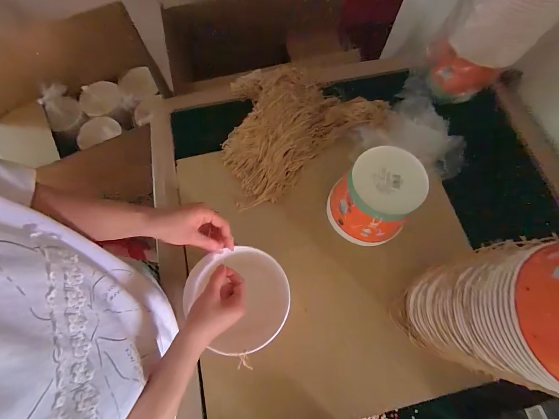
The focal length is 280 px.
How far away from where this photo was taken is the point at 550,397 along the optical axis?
488 mm

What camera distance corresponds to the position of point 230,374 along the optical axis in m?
0.51

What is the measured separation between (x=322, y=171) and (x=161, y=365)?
0.46 m

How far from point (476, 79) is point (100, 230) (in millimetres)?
804

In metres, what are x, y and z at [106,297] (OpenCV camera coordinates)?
(-0.203, 0.103, 0.324)

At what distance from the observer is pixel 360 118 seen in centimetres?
63.6

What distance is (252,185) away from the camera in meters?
0.62

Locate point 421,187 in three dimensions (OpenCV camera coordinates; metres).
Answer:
(0.239, -0.037, 0.465)

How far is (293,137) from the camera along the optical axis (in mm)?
622

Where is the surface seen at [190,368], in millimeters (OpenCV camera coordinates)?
(-114, 204, 354)

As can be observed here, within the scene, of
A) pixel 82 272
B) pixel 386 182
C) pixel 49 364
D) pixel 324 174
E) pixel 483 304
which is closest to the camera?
pixel 49 364

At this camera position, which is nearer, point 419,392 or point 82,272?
point 82,272

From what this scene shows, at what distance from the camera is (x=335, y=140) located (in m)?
0.64

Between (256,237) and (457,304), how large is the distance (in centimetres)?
37.9

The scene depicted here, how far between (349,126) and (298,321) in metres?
0.44

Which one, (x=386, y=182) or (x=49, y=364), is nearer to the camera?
(x=49, y=364)

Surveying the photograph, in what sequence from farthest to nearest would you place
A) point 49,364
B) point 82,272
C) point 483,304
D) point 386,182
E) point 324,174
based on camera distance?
1. point 324,174
2. point 386,182
3. point 483,304
4. point 82,272
5. point 49,364

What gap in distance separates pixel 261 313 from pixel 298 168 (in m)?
0.32

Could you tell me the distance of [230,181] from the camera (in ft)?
2.05

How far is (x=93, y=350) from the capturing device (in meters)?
0.28

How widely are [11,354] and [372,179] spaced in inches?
19.00

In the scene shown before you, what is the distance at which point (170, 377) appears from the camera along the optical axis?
0.34m

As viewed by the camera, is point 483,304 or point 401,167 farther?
point 401,167
